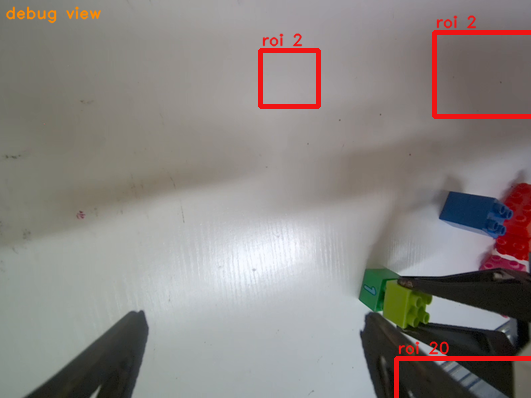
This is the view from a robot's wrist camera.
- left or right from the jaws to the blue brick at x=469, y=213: right
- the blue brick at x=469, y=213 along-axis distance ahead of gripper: 133 mm
